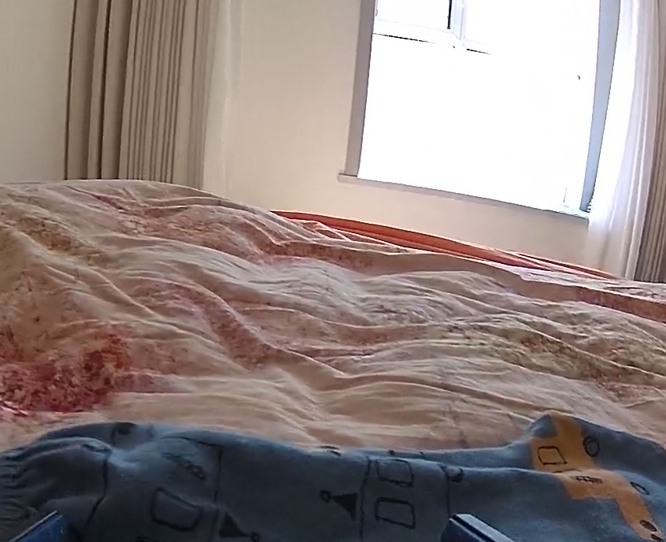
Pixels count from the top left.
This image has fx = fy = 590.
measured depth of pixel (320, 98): 269.0 centimeters
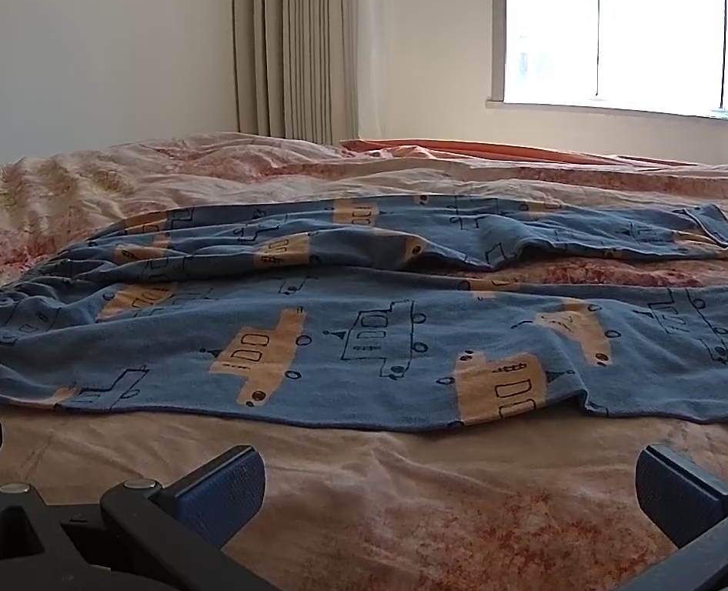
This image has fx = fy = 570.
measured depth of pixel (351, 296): 38.1 centimeters
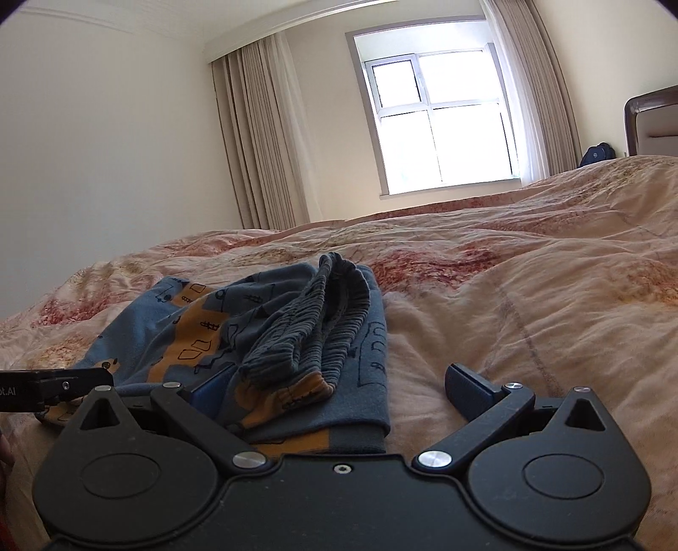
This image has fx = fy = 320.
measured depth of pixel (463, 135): 291.2 centimeters
